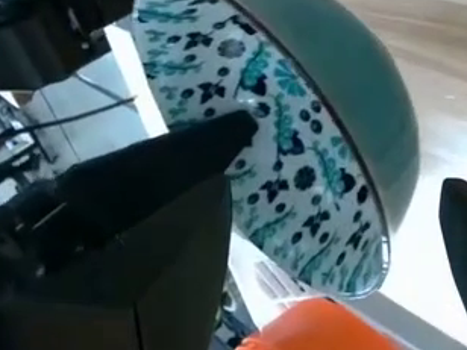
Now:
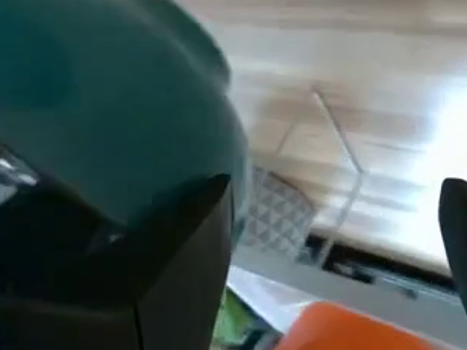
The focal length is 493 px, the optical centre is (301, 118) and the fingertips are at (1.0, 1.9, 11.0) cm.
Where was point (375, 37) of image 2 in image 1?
[435, 76]
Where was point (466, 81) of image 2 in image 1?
out of view
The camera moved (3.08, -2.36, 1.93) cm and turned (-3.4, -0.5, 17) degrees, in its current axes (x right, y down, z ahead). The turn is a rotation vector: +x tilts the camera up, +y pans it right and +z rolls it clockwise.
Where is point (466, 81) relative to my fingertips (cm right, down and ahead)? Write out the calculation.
Match in image 1: out of view, so can't triangulate
Depth by eye: about 30.7 cm
Right of the camera = (x - centre x) * depth / focal length = (466 - 301) * 30.7 / 493 = 10.3 cm
Down from the camera = (y - centre y) * depth / focal length = (81 - 118) * 30.7 / 493 = -2.3 cm
From the fingertips = (right, down, depth) - fingertips = (10.3, -2.3, 30.7) - (1.0, 1.9, 11.0) = (9.3, -4.2, 19.7) cm
Would closing now pinch that exact spot? no
